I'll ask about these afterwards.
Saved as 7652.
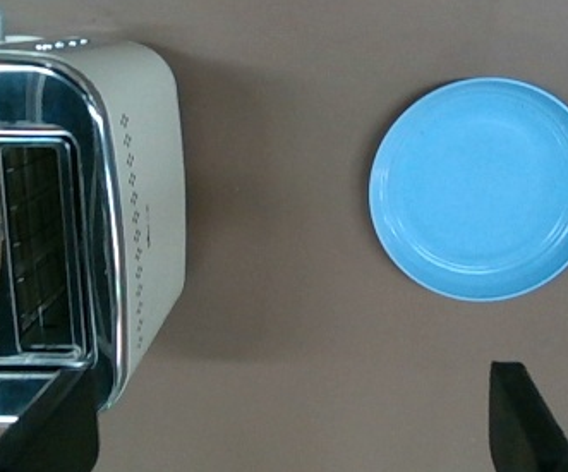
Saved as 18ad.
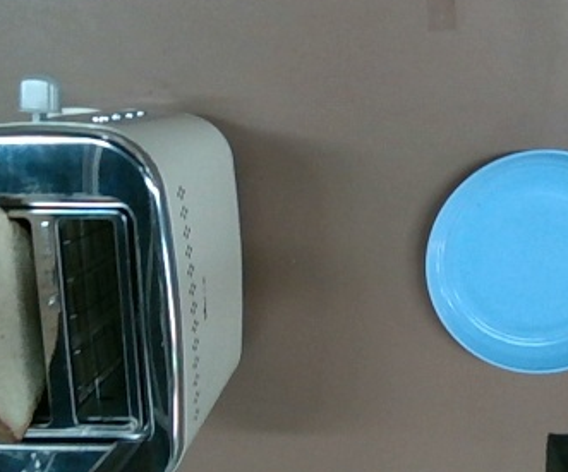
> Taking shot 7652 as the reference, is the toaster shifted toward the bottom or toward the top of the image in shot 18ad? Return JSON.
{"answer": "toward the bottom"}
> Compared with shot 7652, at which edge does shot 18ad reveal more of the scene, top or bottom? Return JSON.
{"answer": "top"}
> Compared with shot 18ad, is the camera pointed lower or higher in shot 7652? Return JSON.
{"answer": "lower"}
